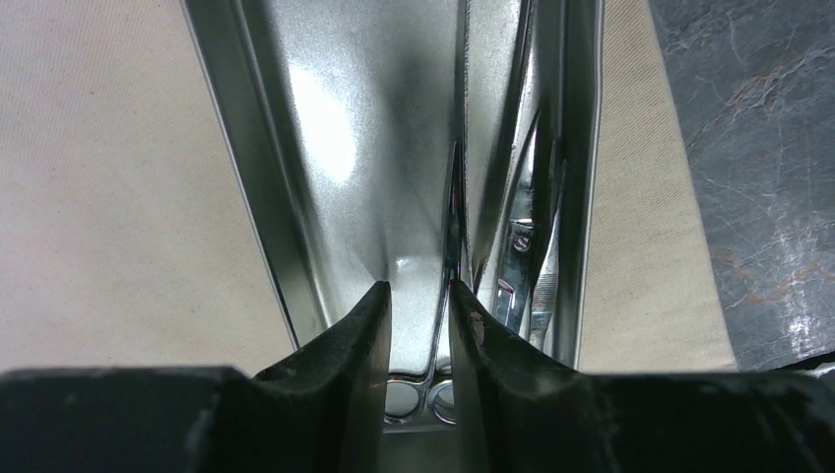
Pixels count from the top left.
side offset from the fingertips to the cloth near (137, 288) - Left: 10cm
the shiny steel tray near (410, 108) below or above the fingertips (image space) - Above
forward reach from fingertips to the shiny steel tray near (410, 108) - 3cm
